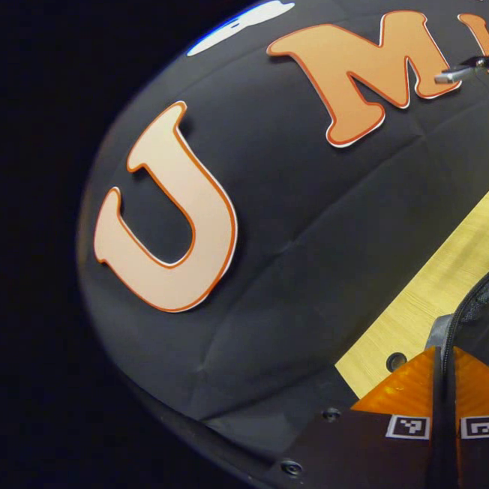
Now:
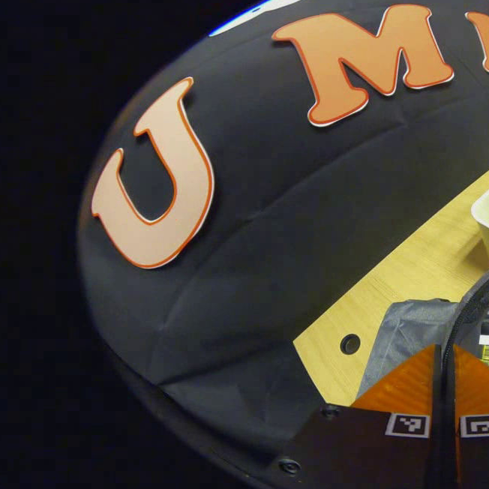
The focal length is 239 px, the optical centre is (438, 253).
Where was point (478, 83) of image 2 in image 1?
[484, 87]
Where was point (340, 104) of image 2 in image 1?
[358, 121]
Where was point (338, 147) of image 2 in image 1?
[362, 167]
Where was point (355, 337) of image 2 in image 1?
[401, 355]
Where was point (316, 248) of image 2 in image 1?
[352, 272]
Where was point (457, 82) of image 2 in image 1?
[466, 87]
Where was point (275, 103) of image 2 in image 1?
[288, 125]
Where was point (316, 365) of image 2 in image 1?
[362, 386]
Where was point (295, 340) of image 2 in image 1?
[337, 364]
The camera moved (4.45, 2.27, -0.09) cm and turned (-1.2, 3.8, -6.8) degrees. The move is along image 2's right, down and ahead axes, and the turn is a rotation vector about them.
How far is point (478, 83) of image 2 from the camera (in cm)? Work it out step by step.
Match in image 1: (484, 87)
Lens distortion: too large to triangulate
Depth ≈ 51.0 cm
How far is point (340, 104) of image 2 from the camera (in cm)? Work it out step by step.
Match in image 1: (358, 121)
Lens distortion: too large to triangulate
Depth ≈ 31.6 cm
